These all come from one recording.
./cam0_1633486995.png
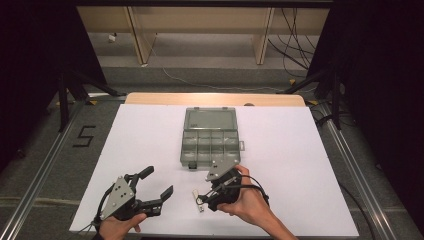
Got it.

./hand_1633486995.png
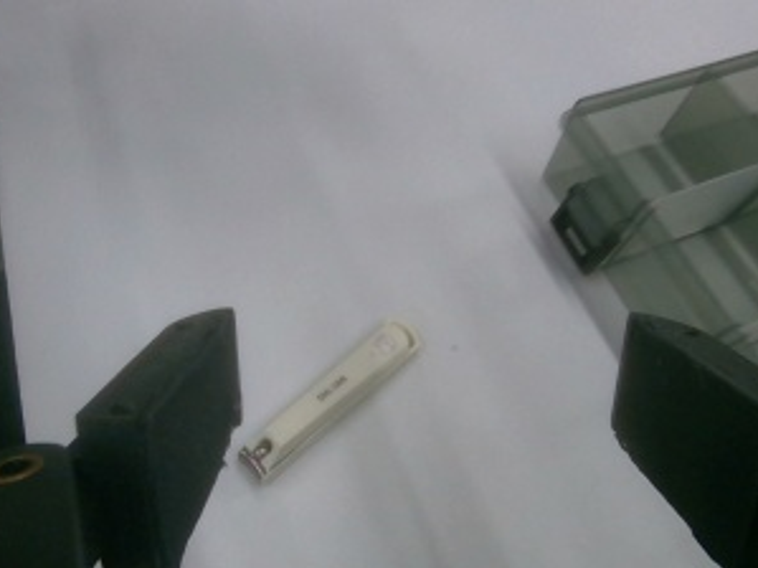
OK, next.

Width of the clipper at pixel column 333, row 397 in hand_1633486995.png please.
14 millimetres

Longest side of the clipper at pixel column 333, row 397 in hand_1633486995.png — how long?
71 millimetres

